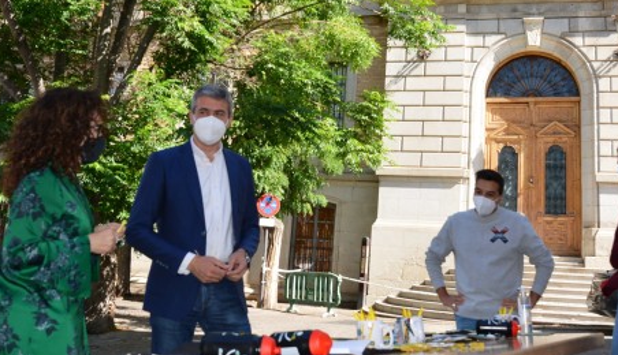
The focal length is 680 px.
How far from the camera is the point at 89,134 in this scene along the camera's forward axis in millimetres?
3299

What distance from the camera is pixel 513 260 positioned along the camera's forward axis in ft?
18.2

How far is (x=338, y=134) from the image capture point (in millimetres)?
14337

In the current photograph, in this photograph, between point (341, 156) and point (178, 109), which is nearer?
point (178, 109)

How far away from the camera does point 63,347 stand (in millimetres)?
2854

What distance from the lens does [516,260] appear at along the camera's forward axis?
18.3 ft

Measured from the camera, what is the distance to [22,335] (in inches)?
111

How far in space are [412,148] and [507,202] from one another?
2956 millimetres

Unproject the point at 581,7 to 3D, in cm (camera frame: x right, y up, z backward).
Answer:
(725, 453, -1820)

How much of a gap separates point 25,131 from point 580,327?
13365mm

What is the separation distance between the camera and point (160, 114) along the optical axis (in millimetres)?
9503

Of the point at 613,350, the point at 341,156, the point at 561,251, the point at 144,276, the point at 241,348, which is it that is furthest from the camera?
the point at 144,276

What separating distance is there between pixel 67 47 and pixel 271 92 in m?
3.36

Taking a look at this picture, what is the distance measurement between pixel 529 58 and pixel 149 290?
16.8m

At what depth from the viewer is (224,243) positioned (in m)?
4.32

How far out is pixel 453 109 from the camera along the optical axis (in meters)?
18.3

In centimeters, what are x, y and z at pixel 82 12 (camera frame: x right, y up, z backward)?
(-333, 242, -1001)

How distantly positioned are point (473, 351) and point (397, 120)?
15.7 meters

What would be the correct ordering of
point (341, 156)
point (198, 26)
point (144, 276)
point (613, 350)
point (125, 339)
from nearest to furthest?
point (613, 350)
point (198, 26)
point (125, 339)
point (341, 156)
point (144, 276)

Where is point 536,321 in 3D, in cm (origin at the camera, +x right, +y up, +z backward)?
(470, -298, -1411)

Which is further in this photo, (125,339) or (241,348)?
(125,339)

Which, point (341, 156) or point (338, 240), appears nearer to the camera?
point (341, 156)

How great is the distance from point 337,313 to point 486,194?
12.8m
